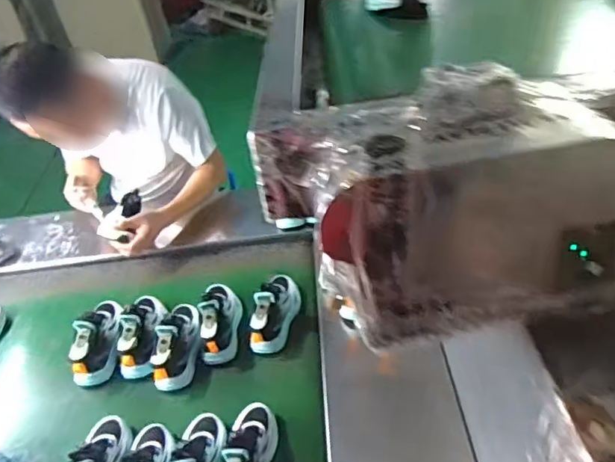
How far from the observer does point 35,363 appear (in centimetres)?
131.2

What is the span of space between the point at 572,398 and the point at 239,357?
0.757 metres

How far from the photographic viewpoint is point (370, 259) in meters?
0.444

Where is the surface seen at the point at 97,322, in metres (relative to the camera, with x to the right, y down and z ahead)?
(-0.445, 0.195, 1.163)

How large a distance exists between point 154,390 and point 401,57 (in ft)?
2.714

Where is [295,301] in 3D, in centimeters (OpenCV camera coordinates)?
(-2.3, 16.0, 118.6)

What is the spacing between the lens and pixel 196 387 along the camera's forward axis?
3.560ft

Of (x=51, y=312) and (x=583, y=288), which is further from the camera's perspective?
(x=51, y=312)

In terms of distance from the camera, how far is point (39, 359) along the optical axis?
1313mm

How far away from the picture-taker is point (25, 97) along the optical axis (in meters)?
1.203

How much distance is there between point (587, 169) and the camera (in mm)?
395

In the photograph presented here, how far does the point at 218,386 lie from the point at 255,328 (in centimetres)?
14.5

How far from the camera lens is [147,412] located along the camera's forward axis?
3.486 feet

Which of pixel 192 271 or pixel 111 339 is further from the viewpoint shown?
pixel 192 271

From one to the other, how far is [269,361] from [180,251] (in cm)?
43.0

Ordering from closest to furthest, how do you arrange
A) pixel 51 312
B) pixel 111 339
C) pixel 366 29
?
pixel 366 29, pixel 111 339, pixel 51 312

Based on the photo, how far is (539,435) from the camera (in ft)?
1.697

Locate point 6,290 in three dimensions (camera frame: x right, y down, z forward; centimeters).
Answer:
(-79.2, 15.6, 146.4)

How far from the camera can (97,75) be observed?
1.252 meters

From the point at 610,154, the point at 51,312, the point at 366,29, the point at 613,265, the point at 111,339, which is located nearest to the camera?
the point at 610,154

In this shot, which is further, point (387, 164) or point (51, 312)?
point (51, 312)

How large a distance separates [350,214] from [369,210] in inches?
0.69

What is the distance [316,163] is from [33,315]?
43.02 inches
